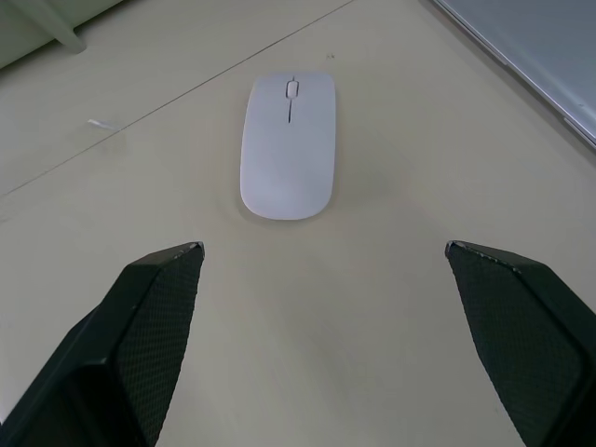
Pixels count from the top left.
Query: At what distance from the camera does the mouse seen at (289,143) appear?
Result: The depth is 25.9 centimetres.
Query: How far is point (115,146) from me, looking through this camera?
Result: Estimated at 29.0 centimetres.
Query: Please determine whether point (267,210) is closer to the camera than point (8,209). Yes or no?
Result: yes
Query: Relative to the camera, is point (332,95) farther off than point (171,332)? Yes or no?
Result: yes
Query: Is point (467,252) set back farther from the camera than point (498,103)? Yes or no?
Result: no
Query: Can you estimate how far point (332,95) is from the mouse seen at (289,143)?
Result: That's roughly 5.1 centimetres.
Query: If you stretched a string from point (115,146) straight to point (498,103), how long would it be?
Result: I get 28.8 centimetres.
